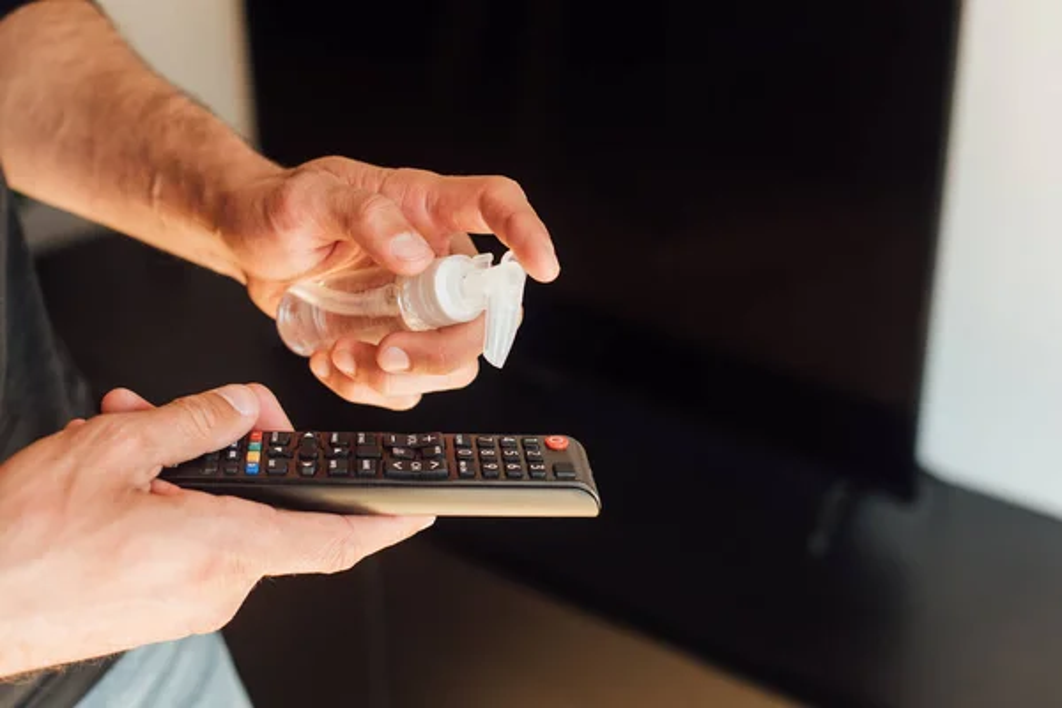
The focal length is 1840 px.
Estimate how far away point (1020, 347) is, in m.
1.12
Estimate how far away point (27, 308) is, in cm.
84.6
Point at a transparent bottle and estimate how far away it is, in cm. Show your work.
Location: (406, 303)
Edge pixels: (277, 315), (523, 292)
Size in pixels = sqrt((523 - 277)**2 + (315 - 292)**2) = 247 px
Real size ~ 10.6 cm
Distance = focal length * real size / size in pixels = 1840 * 10.6 / 247 = 79.0 cm
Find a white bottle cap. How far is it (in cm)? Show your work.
Location: (469, 298)
Edge pixels: (404, 287), (519, 307)
Size in pixels = sqrt((519 - 404)**2 + (307 - 287)**2) = 117 px
Real size ~ 4.8 cm
Distance = focal length * real size / size in pixels = 1840 * 4.8 / 117 = 75.5 cm
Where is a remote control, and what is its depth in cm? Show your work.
Location: (402, 473)
Edge pixels: (165, 469), (593, 484)
Size in pixels = sqrt((593 - 165)**2 + (484 - 469)**2) = 428 px
Real size ~ 17.3 cm
Distance = focal length * real size / size in pixels = 1840 * 17.3 / 428 = 74.4 cm
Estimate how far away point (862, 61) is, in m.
1.00
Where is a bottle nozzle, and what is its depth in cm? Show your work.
Location: (500, 303)
Edge pixels: (500, 367), (501, 257)
Size in pixels = sqrt((501 - 500)**2 + (367 - 257)**2) = 110 px
Real size ~ 4.5 cm
Distance = focal length * real size / size in pixels = 1840 * 4.5 / 110 = 75.3 cm
